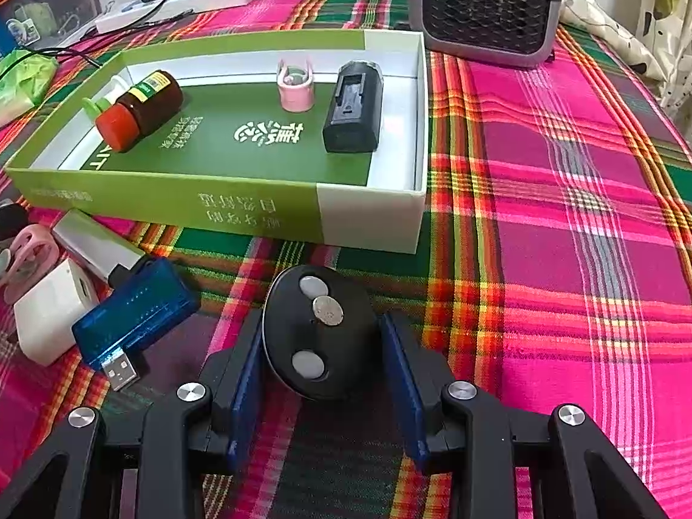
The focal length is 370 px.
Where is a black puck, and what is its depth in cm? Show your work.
Pixel: (317, 340)
Edges: (266, 297), (366, 364)
Size in pixels = sqrt((366 - 266)^2 + (364 - 297)^2) = 120 px
Real size: about 3.7 cm
Distance = focal length * real size / size in pixels = 370 * 3.7 / 120 = 11.4 cm
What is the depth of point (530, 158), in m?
0.177
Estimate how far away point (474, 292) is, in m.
0.133
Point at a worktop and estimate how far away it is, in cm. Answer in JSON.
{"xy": [597, 214], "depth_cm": 14.9}
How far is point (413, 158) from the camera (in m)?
0.182
